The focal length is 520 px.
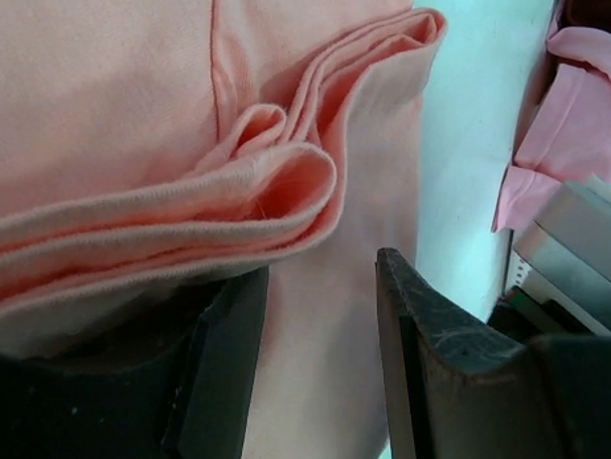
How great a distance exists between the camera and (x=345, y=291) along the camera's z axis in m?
0.187

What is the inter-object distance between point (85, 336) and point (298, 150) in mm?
56

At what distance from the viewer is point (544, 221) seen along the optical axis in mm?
122

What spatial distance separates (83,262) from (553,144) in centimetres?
44.8

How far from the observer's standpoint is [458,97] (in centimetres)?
30.1

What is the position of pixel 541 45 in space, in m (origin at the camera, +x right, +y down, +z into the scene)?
(0.214, -0.167, 0.449)

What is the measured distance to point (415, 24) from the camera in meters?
0.166

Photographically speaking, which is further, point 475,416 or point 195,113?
point 195,113

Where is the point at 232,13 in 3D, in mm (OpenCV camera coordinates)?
(-16, -47, 112)

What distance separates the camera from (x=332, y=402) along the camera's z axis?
0.198m

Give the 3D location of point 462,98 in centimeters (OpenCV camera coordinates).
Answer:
(9.5, -8.0, 30.6)

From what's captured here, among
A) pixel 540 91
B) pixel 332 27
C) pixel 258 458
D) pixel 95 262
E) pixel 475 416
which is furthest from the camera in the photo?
pixel 540 91

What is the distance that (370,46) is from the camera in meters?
0.151

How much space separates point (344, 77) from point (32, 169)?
85 mm

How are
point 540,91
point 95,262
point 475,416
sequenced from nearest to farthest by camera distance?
point 475,416 < point 95,262 < point 540,91

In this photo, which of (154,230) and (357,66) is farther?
(357,66)

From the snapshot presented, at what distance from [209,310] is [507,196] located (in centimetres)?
42.4

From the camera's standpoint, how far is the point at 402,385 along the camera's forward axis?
9.2 centimetres

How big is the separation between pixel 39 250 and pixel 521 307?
144 mm

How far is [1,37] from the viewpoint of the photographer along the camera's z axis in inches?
3.02

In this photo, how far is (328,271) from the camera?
17.6 cm

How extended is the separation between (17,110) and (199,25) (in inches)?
1.59

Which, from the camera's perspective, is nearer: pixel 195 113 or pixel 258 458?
pixel 195 113
